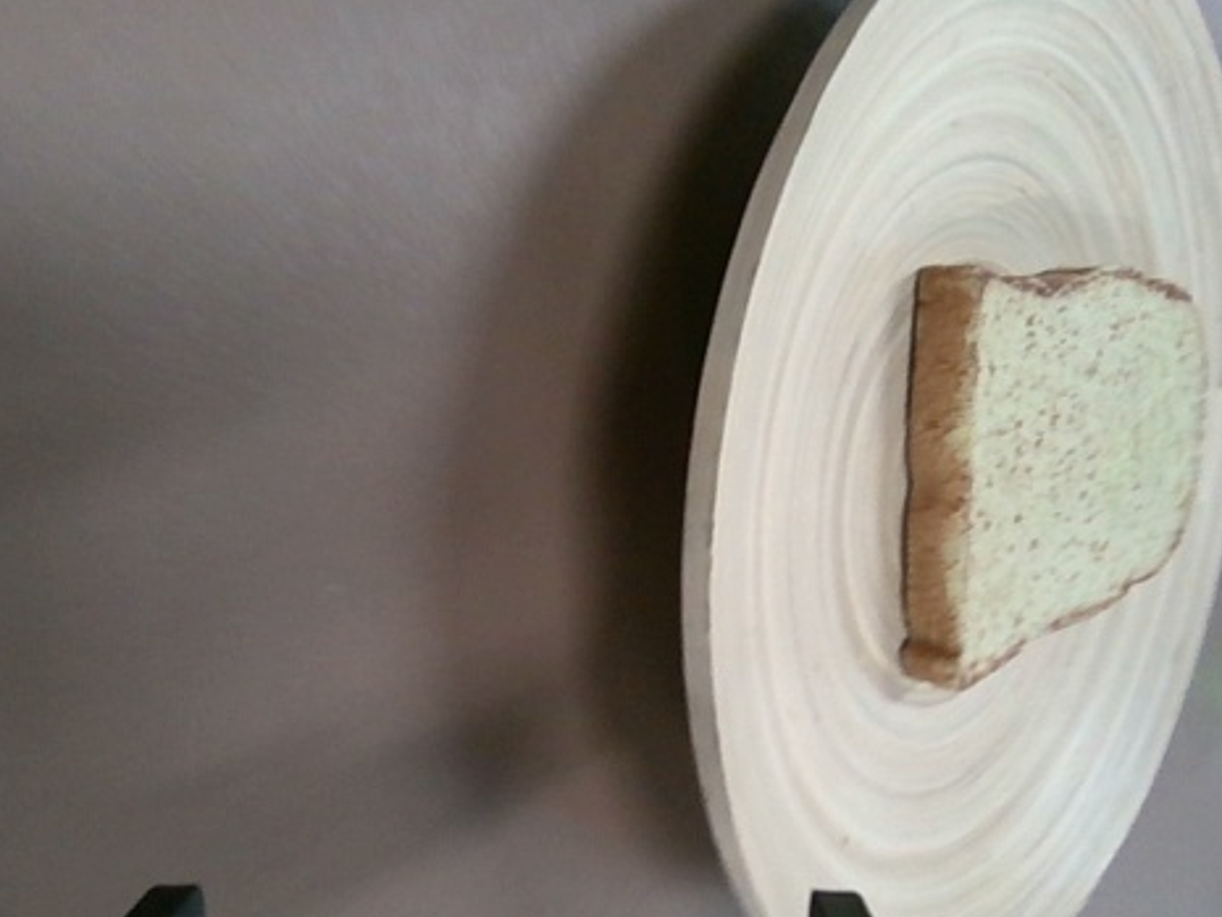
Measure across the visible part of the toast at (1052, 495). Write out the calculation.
Real size ≈ 10.6 cm
Edge pixels: (1049, 632), (1059, 272)
Size in the image = √((1059 − 1049)² + (632 − 272)²) = 360 px
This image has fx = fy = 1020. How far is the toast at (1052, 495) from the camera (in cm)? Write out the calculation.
Depth = focal length × real size ÷ size in the image = 1020 × 10.6 ÷ 360 = 30.0 cm
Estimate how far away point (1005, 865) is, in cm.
33.0
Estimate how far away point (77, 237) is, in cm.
14.7
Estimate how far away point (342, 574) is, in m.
0.18
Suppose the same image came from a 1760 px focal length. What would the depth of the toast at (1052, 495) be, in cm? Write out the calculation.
Depth = focal length × real size ÷ size in the image = 1760 × 10.6 ÷ 360 = 51.8 cm
